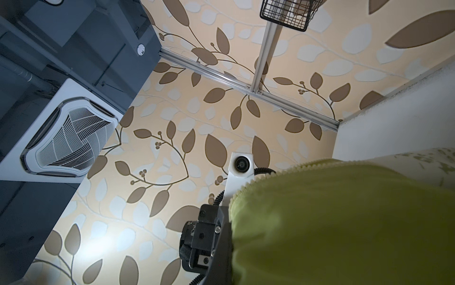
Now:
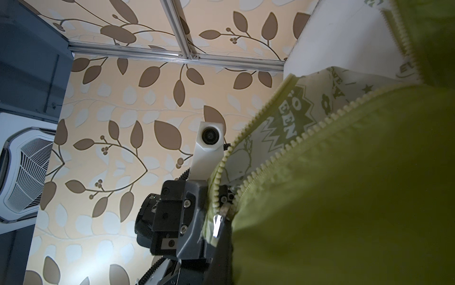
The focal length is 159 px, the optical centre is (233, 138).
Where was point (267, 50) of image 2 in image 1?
[327, 108]
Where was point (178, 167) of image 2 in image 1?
[216, 183]
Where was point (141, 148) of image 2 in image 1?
[189, 154]
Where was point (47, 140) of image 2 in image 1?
[91, 112]
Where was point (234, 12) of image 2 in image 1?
[315, 73]
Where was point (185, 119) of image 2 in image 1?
[234, 142]
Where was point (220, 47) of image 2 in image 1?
[285, 92]
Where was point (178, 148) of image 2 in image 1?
[222, 166]
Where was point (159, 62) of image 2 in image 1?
[226, 86]
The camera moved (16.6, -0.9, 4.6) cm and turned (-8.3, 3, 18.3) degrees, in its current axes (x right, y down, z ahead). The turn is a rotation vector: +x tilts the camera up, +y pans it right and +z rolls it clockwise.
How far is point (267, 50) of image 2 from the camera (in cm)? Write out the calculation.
In image 1: (327, 108)
Lens distortion: small, but non-square pixels can throw off triangulation
Depth ≈ 64.2 cm
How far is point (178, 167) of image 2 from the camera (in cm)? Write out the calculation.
In image 1: (216, 183)
Lens distortion: small
Without the rotation = (216, 183) rotated by (8.3, -3, -18.3) degrees = (219, 164)
Shift in x = 219 - 178 = 41 px
Pixels from centre = 219 - 233 = -14 px
Depth = (focal length * move right - pixels from centre * move ahead) / shift = (159 * 16.6 - (-14) * 4.6) / 41 = (2639.4 - (-64.4)) / 41 = 2703.8 / 41 = 65.9 cm
